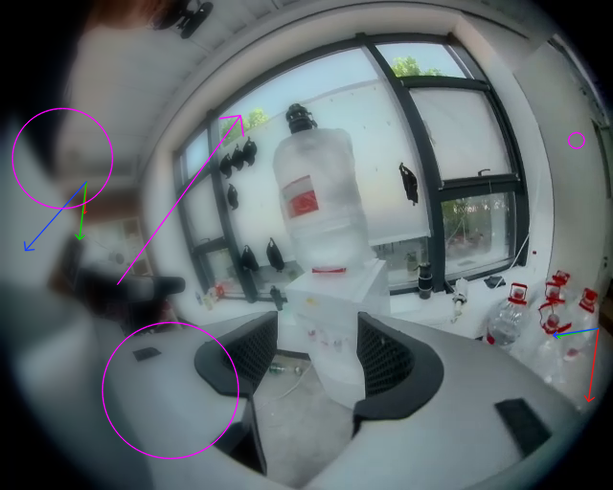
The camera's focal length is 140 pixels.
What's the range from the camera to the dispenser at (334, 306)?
Around 37.4cm
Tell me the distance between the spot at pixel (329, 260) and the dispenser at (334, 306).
Around 13.1cm
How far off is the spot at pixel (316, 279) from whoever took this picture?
Around 47.0cm
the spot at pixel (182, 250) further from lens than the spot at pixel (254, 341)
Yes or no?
Yes
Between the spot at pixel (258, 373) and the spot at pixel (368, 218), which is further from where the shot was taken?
The spot at pixel (368, 218)
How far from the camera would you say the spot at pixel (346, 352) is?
Around 45.6cm
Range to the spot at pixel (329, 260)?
Around 42.1cm
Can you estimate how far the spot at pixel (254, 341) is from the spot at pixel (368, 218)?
Around 99.3cm
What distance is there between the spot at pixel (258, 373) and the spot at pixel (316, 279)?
Around 41.2cm
